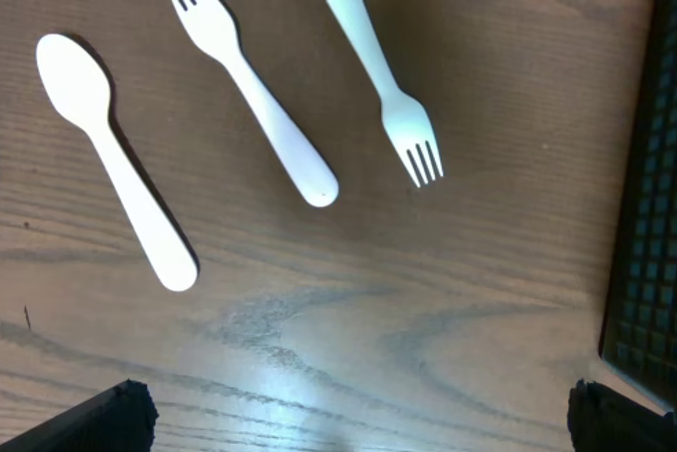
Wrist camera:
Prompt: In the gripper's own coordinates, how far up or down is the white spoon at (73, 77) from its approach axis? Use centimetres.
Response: Up by 4.8 centimetres

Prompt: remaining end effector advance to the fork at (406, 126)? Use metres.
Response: 0.198 metres

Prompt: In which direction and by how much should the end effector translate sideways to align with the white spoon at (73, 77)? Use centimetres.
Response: Left by 16.6 centimetres

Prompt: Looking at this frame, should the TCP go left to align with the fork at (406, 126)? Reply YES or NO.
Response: NO

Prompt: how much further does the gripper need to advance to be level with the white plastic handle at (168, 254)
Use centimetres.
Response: 16.4 centimetres

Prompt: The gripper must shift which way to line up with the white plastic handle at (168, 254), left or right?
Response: Left

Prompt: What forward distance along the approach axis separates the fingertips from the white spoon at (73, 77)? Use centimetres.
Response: 20.5 centimetres

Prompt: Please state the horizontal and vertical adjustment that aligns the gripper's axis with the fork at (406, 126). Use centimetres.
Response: Right by 2.9 centimetres, up by 2.1 centimetres

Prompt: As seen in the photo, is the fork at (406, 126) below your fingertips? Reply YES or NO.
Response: NO

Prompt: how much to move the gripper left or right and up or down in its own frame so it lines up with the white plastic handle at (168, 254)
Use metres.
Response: Left by 0.111 metres, down by 0.047 metres

